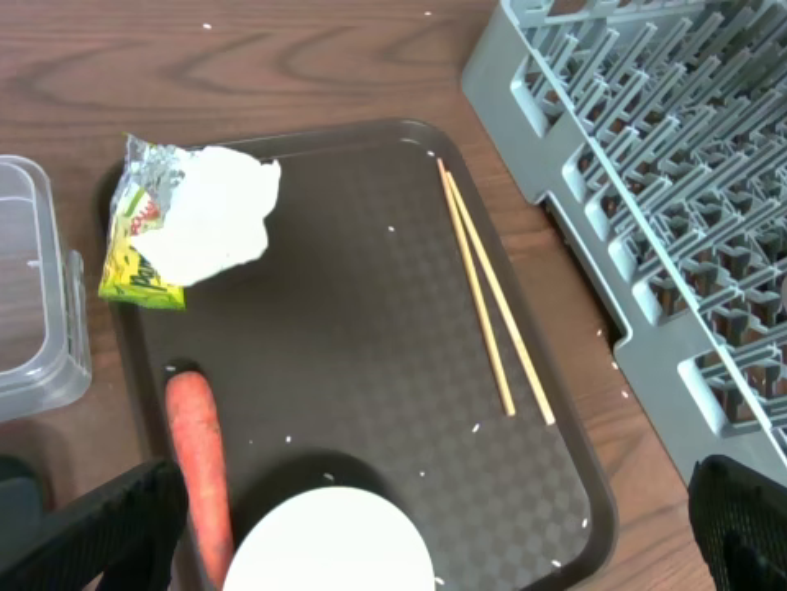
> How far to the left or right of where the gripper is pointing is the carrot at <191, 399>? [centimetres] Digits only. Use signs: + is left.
15.7
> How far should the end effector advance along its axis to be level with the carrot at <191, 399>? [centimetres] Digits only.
20.1
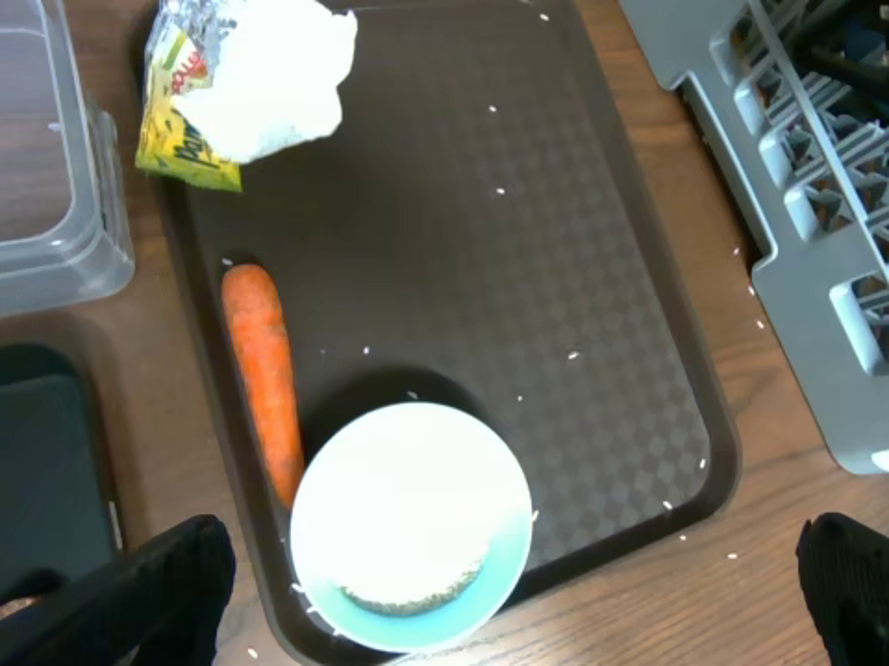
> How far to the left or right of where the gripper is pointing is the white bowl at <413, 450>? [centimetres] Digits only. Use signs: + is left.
5.7
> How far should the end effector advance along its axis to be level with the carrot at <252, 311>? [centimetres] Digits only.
22.0
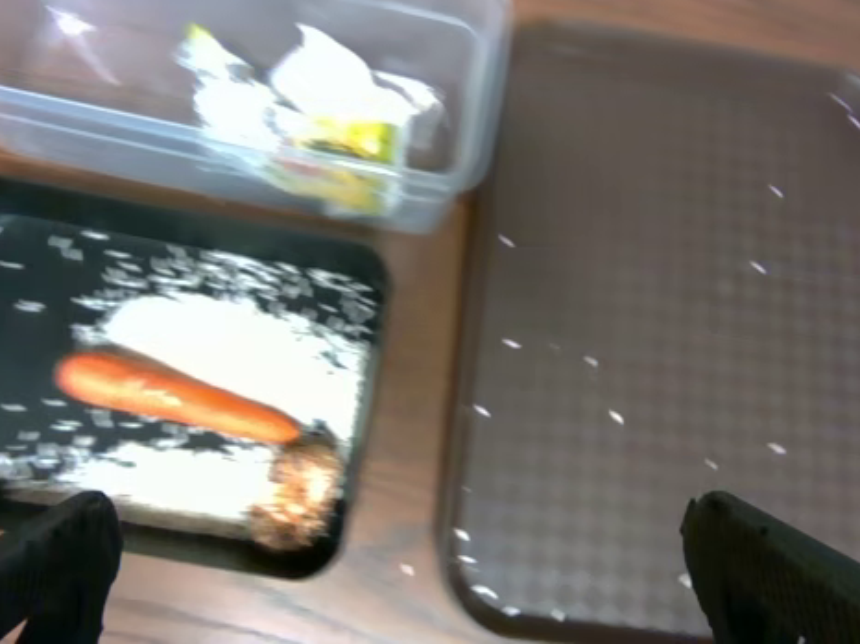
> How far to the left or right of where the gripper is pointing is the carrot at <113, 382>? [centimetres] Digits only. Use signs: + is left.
16.2
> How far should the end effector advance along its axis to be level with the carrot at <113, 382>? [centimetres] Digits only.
20.9
